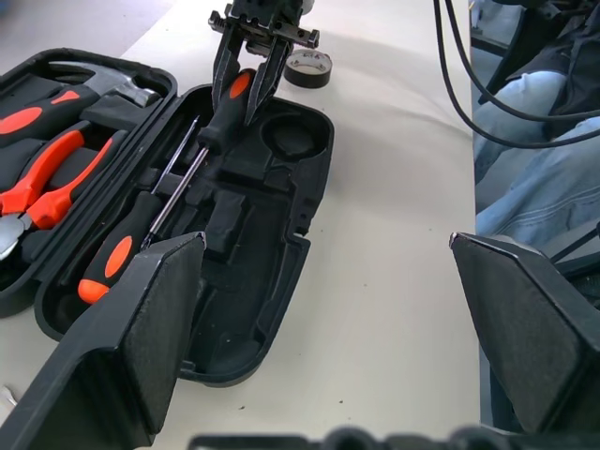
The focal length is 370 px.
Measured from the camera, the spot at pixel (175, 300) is 8.0 centimeters away.
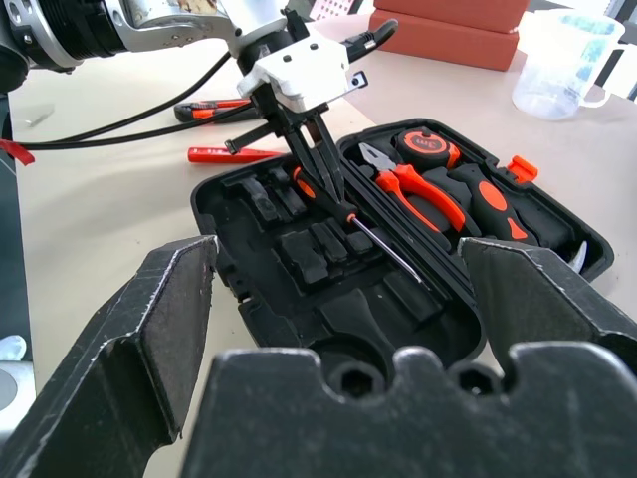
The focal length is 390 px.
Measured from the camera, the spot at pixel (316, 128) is 32.2 centimeters away.
